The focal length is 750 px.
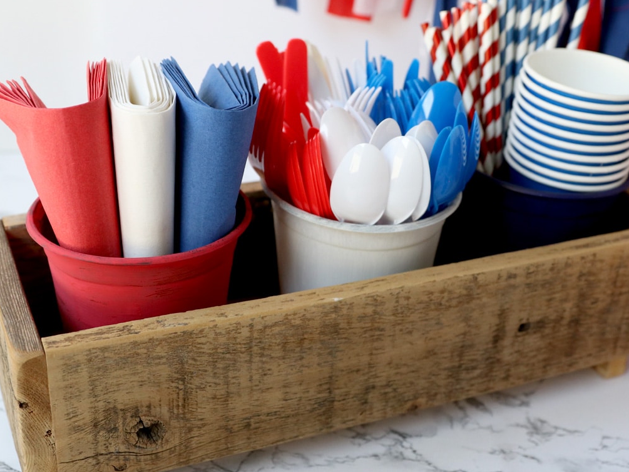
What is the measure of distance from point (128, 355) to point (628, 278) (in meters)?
0.37

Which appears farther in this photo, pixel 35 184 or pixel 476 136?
pixel 476 136

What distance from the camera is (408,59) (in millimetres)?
905

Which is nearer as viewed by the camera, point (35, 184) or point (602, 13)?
point (35, 184)

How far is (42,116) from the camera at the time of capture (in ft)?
1.31

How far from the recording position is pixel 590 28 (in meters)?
0.76

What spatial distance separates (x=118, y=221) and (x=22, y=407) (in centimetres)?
12

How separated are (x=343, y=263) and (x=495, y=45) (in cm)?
23

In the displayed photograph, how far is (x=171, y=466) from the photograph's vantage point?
0.47 metres

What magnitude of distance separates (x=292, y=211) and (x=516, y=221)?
0.20 m

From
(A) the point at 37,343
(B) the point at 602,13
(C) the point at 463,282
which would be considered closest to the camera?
(A) the point at 37,343

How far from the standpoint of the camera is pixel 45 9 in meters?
0.81

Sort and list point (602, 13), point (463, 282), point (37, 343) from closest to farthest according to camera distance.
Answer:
point (37, 343)
point (463, 282)
point (602, 13)

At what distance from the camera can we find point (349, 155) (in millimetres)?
465

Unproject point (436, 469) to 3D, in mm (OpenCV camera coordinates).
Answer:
(83, 159, 512)

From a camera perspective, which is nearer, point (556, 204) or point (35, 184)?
point (35, 184)

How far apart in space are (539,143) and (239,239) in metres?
0.24

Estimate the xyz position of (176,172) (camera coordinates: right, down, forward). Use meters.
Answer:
(-0.08, -0.04, 0.46)

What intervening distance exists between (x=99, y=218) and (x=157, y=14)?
0.45 metres

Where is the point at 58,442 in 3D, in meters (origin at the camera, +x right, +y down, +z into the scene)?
(-0.14, 0.12, 0.42)

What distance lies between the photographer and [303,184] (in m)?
0.49

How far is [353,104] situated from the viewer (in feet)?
1.72

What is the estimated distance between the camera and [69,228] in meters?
0.44
